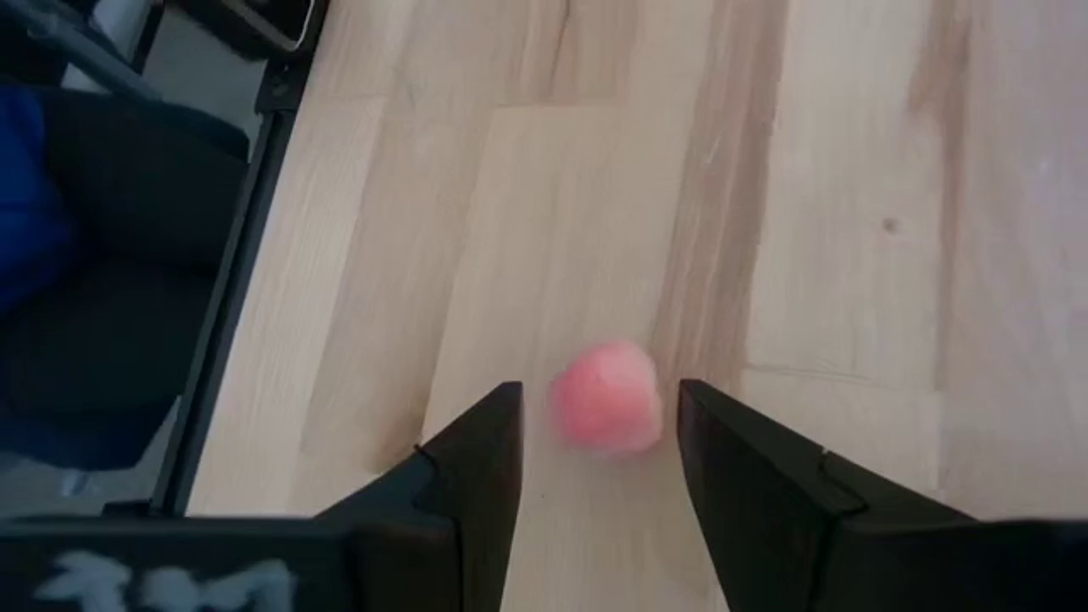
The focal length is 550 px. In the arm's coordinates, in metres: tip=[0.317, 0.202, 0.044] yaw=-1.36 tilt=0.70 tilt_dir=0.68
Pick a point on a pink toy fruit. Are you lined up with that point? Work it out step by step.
Pink toy fruit: pixel (607, 400)
Spot straight below the gripper: (636, 413)
Error right in the picture ≈ -0.007 m
Error up in the picture ≈ 0.004 m
Picture right, in the arm's axes = (cos(yaw), sin(yaw)) = (cos(-1.36), sin(-1.36)) = (0.209, -0.978)
Picture up, in the arm's axes = (-sin(yaw), cos(yaw)) = (0.978, 0.209)
Move = error right × picture right + error up × picture up = -0.007 × (0.209, -0.978) + 0.004 × (0.978, 0.209) = (0.002, 0.008) m
New position = tip + move = (0.317, 0.202) + (0.002, 0.008) = (0.319, 0.210) m
Distance to move = √(0.002² + 0.008²) = 0.008 m
Lined up (within 0.02 m)? 0.008 < 0.02, so yes
